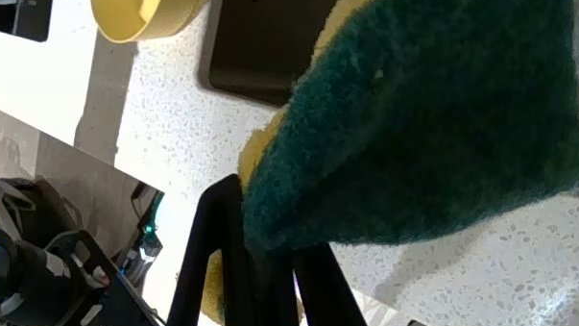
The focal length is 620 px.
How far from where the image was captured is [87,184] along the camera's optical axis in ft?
7.16

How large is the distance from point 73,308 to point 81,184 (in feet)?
5.48

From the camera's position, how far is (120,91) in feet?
2.07

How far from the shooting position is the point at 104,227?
207.3 centimetres

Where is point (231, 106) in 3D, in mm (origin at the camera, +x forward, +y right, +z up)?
(513, -49, 46)

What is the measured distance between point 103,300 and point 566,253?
18.55 inches

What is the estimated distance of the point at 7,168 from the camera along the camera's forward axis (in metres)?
2.59

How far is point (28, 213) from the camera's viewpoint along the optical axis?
2.13m

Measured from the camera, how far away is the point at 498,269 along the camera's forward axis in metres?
0.36

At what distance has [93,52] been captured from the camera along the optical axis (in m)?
0.67

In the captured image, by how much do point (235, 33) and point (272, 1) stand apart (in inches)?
1.83

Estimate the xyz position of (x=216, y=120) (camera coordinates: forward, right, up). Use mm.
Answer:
(525, -64, 35)

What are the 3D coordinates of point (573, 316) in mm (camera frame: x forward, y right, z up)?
(331, 143, -79)

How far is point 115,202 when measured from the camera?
80.75 inches

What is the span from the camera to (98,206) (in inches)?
83.34

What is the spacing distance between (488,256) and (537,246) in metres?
0.03
